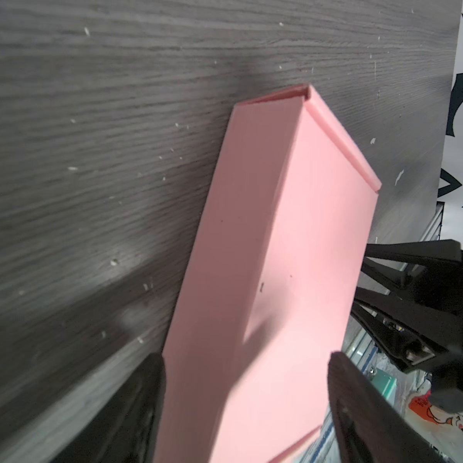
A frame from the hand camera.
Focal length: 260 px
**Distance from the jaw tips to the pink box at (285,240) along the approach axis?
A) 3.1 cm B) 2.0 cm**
B

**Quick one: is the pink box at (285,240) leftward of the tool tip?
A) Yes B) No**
B

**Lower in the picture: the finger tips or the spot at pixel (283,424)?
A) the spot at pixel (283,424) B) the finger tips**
A

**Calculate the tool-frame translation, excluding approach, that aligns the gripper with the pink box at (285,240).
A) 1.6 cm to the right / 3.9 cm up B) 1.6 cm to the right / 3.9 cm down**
A

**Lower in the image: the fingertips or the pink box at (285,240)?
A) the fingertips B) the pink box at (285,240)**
A

